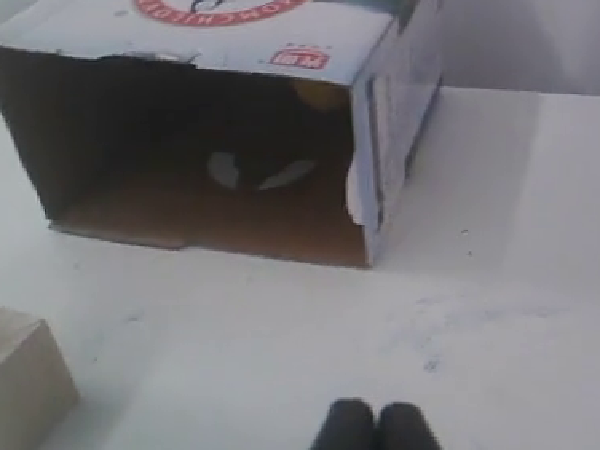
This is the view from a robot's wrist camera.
Q1. Pick the nearer of pixel (460, 67) and pixel (461, 267).
A1. pixel (461, 267)

Q2. Out of pixel (181, 406) and pixel (393, 228), which is closer in?
A2. pixel (181, 406)

Q3. How far does pixel (283, 232) sit from pixel (461, 267)? Roughly is fine. Don't use digits.
A3. five inches

Q4. Where along the depth axis is pixel (283, 232), counting from the camera? Roughly is fine. Don't use digits.
A4. twenty-three inches

Q5. Please estimate how far pixel (305, 19) lies from pixel (181, 406). Roughly is fine. Don't use digits.
A5. ten inches

Q6. What is the distance between the camera and pixel (305, 19)? Roughly is fine. Don't use digits.
A6. twenty inches

